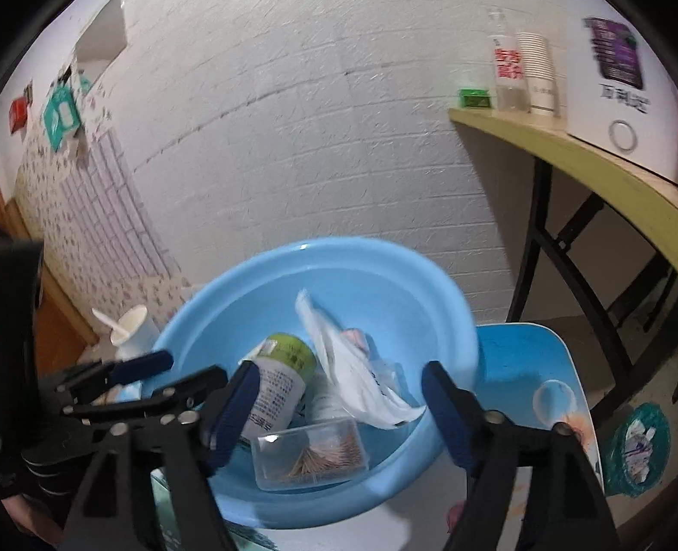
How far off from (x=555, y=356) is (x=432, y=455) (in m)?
0.203

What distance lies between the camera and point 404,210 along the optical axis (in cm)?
58.7

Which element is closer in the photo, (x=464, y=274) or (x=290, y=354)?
(x=290, y=354)

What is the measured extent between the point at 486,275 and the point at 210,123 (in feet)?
2.687

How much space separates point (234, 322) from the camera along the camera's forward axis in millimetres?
259

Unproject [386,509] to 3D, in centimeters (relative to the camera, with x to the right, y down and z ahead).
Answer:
(3.4, 16.6, 13.0)

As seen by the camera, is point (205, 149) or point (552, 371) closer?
point (552, 371)

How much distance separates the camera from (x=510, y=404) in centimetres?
17.0

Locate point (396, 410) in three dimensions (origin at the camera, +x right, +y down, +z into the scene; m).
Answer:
(0.036, 0.083, 0.145)

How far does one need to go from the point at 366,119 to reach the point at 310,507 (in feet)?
1.904

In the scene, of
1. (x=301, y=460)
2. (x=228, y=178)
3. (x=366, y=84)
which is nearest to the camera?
(x=301, y=460)

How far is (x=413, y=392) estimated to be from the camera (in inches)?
7.69

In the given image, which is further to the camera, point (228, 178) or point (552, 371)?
point (228, 178)

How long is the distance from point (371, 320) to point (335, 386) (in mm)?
99

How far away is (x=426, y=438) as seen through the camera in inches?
3.77

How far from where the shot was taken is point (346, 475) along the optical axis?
0.322ft

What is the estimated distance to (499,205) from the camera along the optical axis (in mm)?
528

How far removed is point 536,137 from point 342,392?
25.9 cm

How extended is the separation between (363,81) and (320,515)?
60.1 centimetres

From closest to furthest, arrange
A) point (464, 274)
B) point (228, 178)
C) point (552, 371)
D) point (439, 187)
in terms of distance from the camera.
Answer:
point (552, 371)
point (439, 187)
point (228, 178)
point (464, 274)

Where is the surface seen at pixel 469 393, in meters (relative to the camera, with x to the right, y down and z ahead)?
(0.047, 0.042, 0.080)

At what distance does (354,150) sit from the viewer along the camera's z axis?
0.520 meters

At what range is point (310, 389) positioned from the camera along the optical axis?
0.194 m
